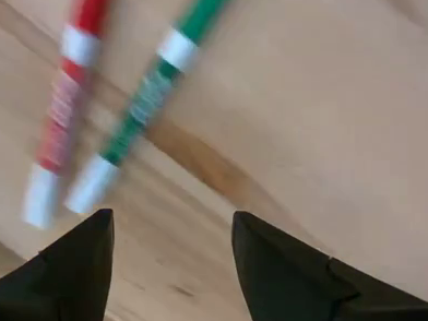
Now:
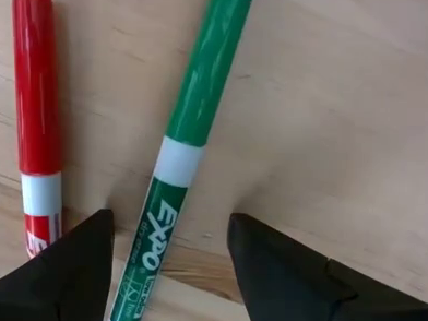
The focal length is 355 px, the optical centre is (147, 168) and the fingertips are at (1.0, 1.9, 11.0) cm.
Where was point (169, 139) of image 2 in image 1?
[177, 32]
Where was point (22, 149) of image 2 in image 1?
[75, 9]
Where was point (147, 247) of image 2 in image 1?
[138, 102]
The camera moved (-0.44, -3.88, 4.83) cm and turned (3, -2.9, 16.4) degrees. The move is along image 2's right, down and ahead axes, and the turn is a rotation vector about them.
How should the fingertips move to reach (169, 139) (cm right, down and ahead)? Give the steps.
Match in image 1: (177, 32)
Lens distortion: small
Corrected for the turn = (177, 32) rotated by (-3, 2.9, -16.4) degrees = (158, 47)
Shift in y = 47 - 139 = -92 px
Pixels from centre = 47 - 168 = -121 px
Depth = (focal length × move down - pixels from centre × move ahead) / shift = (355 × (-3.88) - (-121) × 4.83) / (-92) = (-1377.4 - (-584.43)) / (-92) = -792.97 / (-92) = 8.6 cm
Right of the camera = (x - centre x) × depth / focal length = (169 - 147) × 8.6 / 355 = 0.5 cm
Down from the camera = (y - centre y) × depth / focal length = (139 - 168) × 8.6 / 355 = -0.7 cm
Offset = (right, down, depth) - fingertips = (0.5, -0.7, 8.6) - (1.0, 1.9, 11.0) = (-0.5, -2.6, -2.4) cm
If I closed now, would that point be between the fingertips? no
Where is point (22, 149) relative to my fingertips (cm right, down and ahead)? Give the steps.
Match in image 1: (75, 9)
Lens distortion: small
Corrected for the turn = (75, 9) rotated by (-3, 2.9, -16.4) degrees = (57, 55)
Shift in y = 55 - 149 = -94 px
Pixels from centre = 55 - 168 = -113 px
Depth = (focal length × move down - pixels from centre × move ahead) / shift = (355 × (-3.88) - (-113) × 4.83) / (-94) = (-1377.4 - (-545.79)) / (-94) = -831.61 / (-94) = 8.8 cm
Right of the camera = (x - centre x) × depth / focal length = (22 - 147) × 8.8 / 355 = -3.1 cm
Down from the camera = (y - centre y) × depth / focal length = (149 - 168) × 8.8 / 355 = -0.5 cm
Offset = (right, down, depth) - fingertips = (-3.1, -0.5, 8.8) - (1.0, 1.9, 11.0) = (-4.1, -2.4, -2.2) cm
If I closed now, would that point be between the fingertips? no
